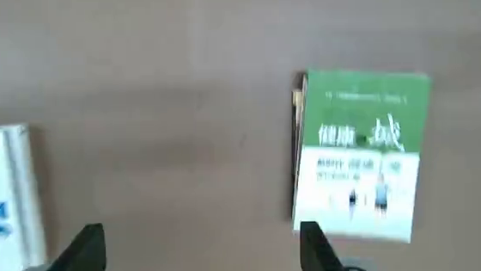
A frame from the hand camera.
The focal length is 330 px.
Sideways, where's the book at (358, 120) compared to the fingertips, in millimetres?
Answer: 199 millimetres to the right.
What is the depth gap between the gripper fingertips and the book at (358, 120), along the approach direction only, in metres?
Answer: 0.318 metres.
